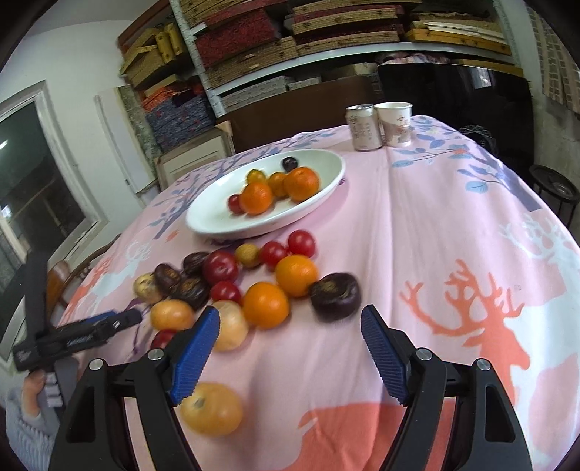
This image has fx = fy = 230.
Query: Could you estimate how far the spot at pixel (196, 97) is from the camera in inches? Answer in JSON.
Result: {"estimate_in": 47.3}
Query: Find the distance between the spot at pixel (161, 98) and the spot at pixel (196, 97). (in inches) Answer in JSON.
Result: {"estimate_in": 12.4}
Query: How far from the camera would you say the spot at pixel (104, 159) is in inches? Answer in JSON.
Result: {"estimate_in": 41.2}
Query: Is the spot at pixel (412, 311) or the spot at pixel (180, 147) the nearer one? Answer in JSON.
Result: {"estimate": "spot at pixel (412, 311)"}
Query: Is the spot at pixel (161, 98) in excess of 81 in from the lens? Answer in JSON.
Result: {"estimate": false}
Query: Is the spot at pixel (257, 344) nearer to the point the photo was taken from than the spot at pixel (168, 417)? Answer in JSON.
Result: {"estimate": false}
Query: What is the Euclidean distance between the spot at pixel (257, 344) and the spot at pixel (104, 159) in inches? Answer in JSON.
Result: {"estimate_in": 62.1}
